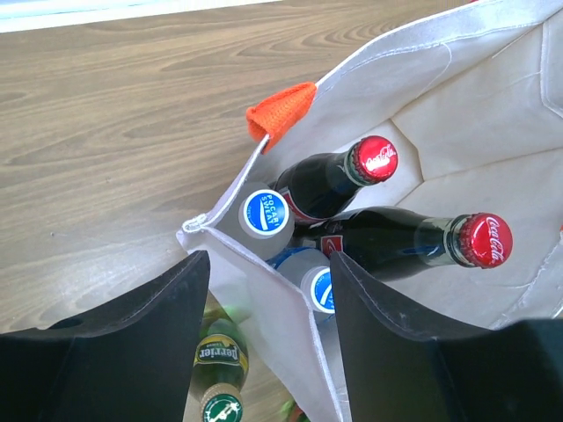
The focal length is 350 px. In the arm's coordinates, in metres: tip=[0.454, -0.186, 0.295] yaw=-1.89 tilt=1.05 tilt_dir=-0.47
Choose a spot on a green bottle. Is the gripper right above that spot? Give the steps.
Green bottle: at (220, 371)
Going straight down, the gripper lands at: (220, 264)
Gap right in the image ≈ -0.009 m
Gap up in the image ≈ -0.082 m
Image right, in the arm's axes = (cos(yaw), sin(yaw)) = (cos(-1.89), sin(-1.89)) = (-0.314, -0.949)
Image up, in the arm's axes = (-sin(yaw), cos(yaw)) = (0.949, -0.314)
Move = gap right × image right + gap up × image up = -0.009 × (-0.314, -0.949) + (-0.082) × (0.949, -0.314) = (-0.075, 0.034) m
Target = tip + move = (0.454, -0.186) + (-0.075, 0.034) = (0.379, -0.152) m
Length of the move = √((-0.075)² + 0.034²) = 0.082 m
Lined up (within 0.02 m)? 0.082 ≥ 0.02, so no
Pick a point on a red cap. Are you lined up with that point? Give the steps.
Red cap: at (486, 236)
Going straight down, the gripper lands at: (220, 264)
Gap right in the image ≈ 0.105 m
Gap up in the image ≈ 0.010 m
Image right, in the arm's axes = (cos(yaw), sin(yaw)) = (cos(-1.89), sin(-1.89)) = (-0.314, -0.949)
Image up, in the arm's axes = (-sin(yaw), cos(yaw)) = (0.949, -0.314)
Move = gap right × image right + gap up × image up = 0.105 × (-0.314, -0.949) + 0.010 × (0.949, -0.314) = (-0.023, -0.103) m
Target = tip + move = (0.454, -0.186) + (-0.023, -0.103) = (0.431, -0.289) m
Length of the move = √((-0.023)² + (-0.103)²) = 0.106 m
Lined up (within 0.02 m)? 0.106 ≥ 0.02, so no
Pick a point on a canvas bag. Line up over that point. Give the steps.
Canvas bag: at (460, 85)
Going straight down, the gripper lands at: (220, 264)
Gap right in the image ≈ 0.228 m
Gap up in the image ≈ 0.181 m
Image right, in the arm's axes = (cos(yaw), sin(yaw)) = (cos(-1.89), sin(-1.89)) = (-0.314, -0.949)
Image up, in the arm's axes = (-sin(yaw), cos(yaw)) = (0.949, -0.314)
Move = gap right × image right + gap up × image up = 0.228 × (-0.314, -0.949) + 0.181 × (0.949, -0.314) = (0.100, -0.273) m
Target = tip + move = (0.454, -0.186) + (0.100, -0.273) = (0.554, -0.459) m
Length of the move = √(0.100² + (-0.273)²) = 0.291 m
Lined up before moving (within 0.02 m)? 0.291 ≥ 0.02, so no
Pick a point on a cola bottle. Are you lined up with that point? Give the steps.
Cola bottle: at (319, 186)
Going straight down, the gripper lands at: (220, 264)
Gap right in the image ≈ 0.058 m
Gap up in the image ≈ 0.056 m
Image right, in the arm's axes = (cos(yaw), sin(yaw)) = (cos(-1.89), sin(-1.89)) = (-0.314, -0.949)
Image up, in the arm's axes = (-sin(yaw), cos(yaw)) = (0.949, -0.314)
Move = gap right × image right + gap up × image up = 0.058 × (-0.314, -0.949) + 0.056 × (0.949, -0.314) = (0.035, -0.073) m
Target = tip + move = (0.454, -0.186) + (0.035, -0.073) = (0.489, -0.259) m
Length of the move = √(0.035² + (-0.073)²) = 0.081 m
Lined up (within 0.02 m)? 0.081 ≥ 0.02, so no
